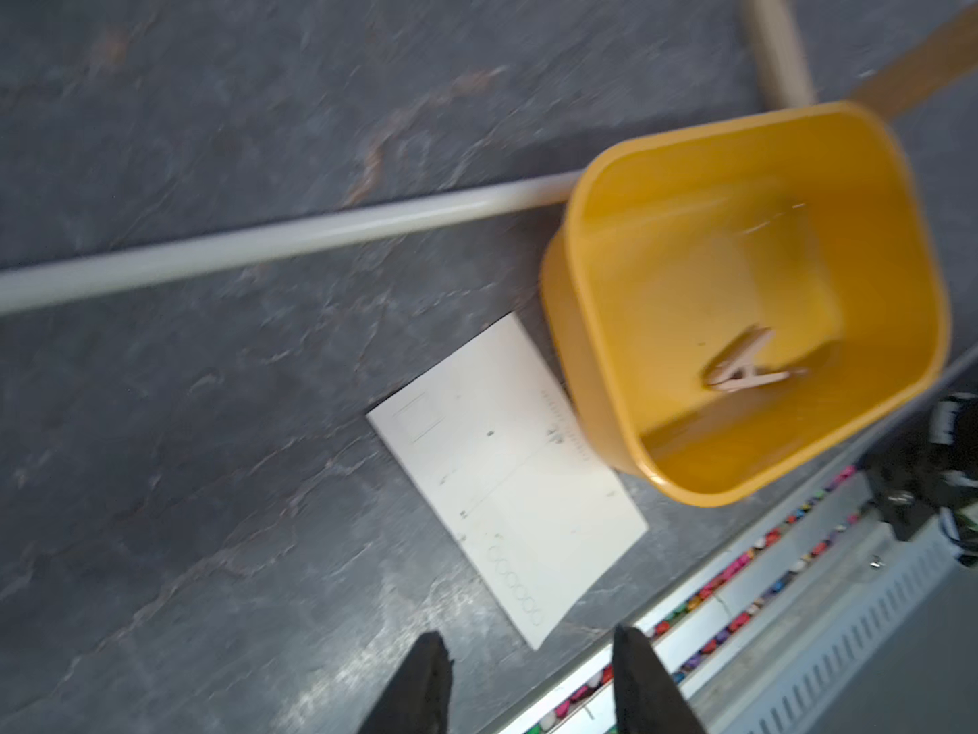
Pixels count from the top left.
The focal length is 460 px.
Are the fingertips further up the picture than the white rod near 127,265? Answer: No.
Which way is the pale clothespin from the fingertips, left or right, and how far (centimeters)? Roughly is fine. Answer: My estimate is 14 centimetres right.
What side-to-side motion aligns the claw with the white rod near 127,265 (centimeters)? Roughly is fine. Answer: Best guess: 17 centimetres left.
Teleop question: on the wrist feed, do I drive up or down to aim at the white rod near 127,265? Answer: Go up.
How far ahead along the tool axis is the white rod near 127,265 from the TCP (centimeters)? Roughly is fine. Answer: Approx. 13 centimetres.
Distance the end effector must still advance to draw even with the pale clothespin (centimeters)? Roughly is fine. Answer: 20 centimetres or so.
